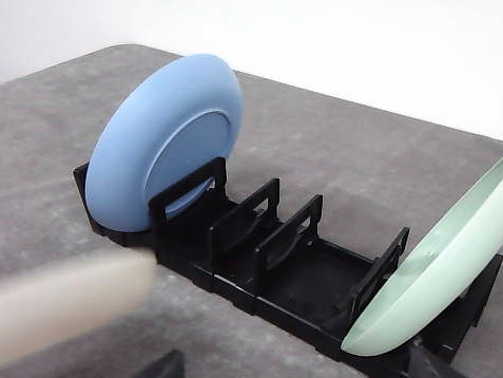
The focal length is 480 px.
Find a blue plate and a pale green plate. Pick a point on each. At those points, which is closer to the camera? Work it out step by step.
Blue plate: pixel (178, 121), depth ≈ 40.4 cm
Pale green plate: pixel (462, 243), depth ≈ 26.5 cm
Depths: 26.5 < 40.4
Closer: pale green plate
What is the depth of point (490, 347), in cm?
41.6
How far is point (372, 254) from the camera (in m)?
0.508
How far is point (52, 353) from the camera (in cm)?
40.7
